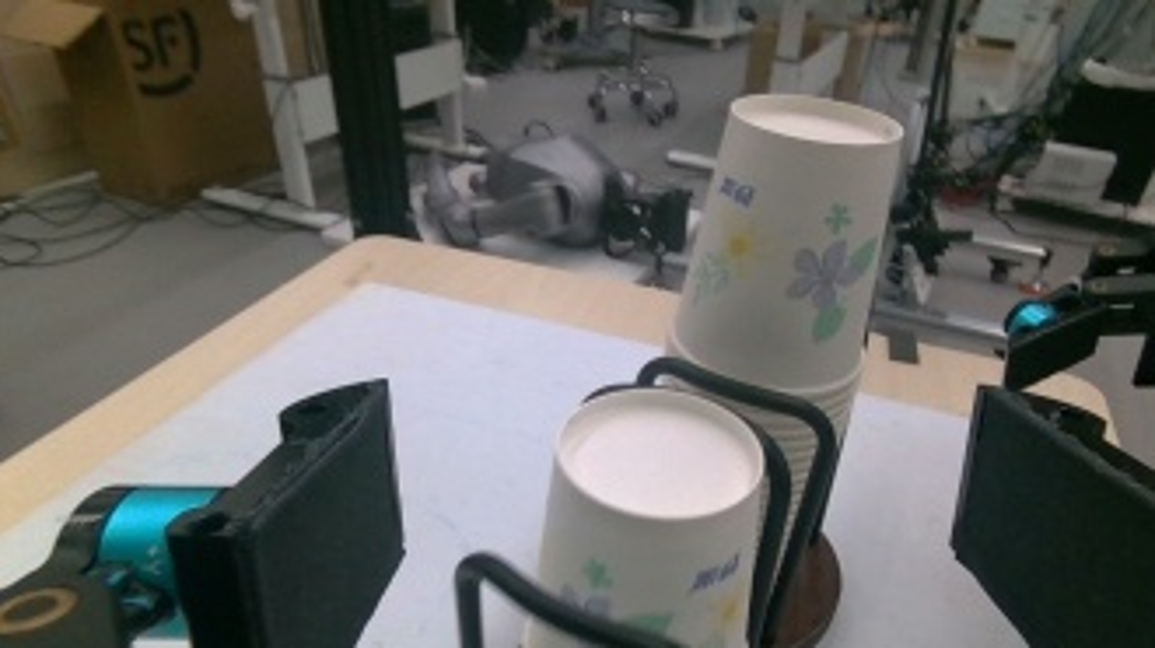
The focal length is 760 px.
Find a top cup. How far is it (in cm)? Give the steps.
Location: (785, 253)
Opposite edges: (700, 218), (880, 263)
Size in pixels = √((880 - 700)² + (263 - 218)²) = 186 px
True size ≈ 5.8 cm
Distance = focal length × true size / size in pixels = 760 × 5.8 / 186 = 23.7 cm
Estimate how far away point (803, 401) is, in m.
0.234
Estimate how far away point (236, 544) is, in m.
0.067
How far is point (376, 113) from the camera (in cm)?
125.0
